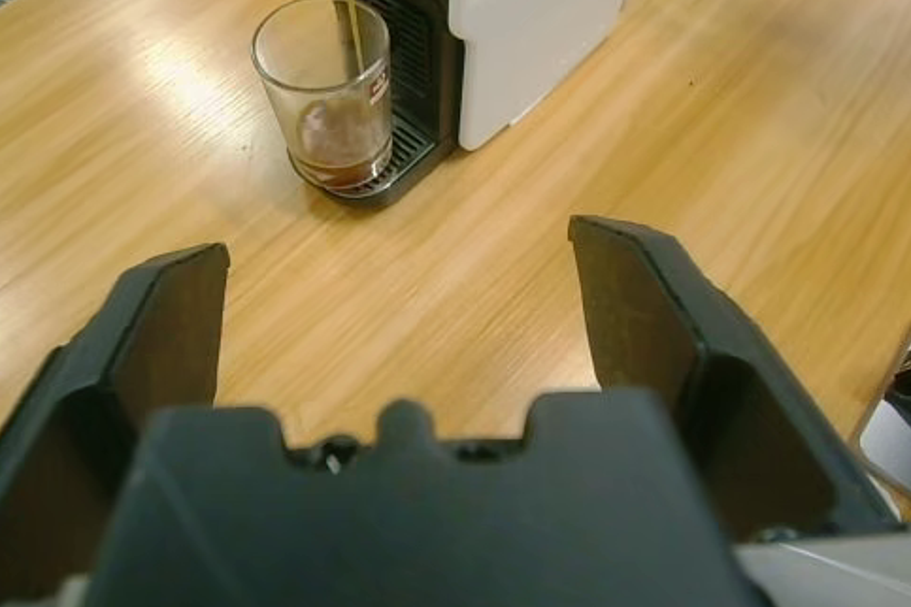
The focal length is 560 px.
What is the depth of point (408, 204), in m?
0.37
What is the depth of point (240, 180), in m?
0.39
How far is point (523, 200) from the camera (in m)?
0.37
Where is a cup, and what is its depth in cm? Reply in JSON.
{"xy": [325, 70], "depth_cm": 34.3}
